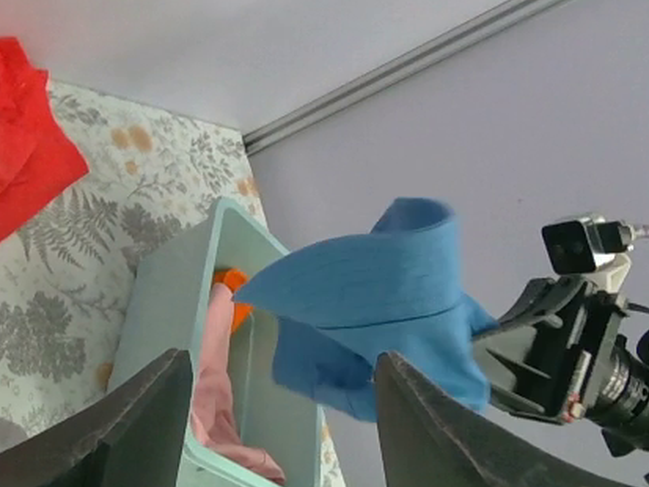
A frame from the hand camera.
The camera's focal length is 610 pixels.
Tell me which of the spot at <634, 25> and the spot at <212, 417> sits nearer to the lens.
the spot at <212, 417>

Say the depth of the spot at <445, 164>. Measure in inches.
approximately 37.7 inches

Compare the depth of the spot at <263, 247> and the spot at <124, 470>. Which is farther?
the spot at <263, 247>

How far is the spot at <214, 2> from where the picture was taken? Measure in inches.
approximately 26.2 inches

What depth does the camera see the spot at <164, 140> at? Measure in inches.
approximately 33.6 inches

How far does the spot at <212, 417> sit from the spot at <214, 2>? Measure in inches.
approximately 17.5 inches

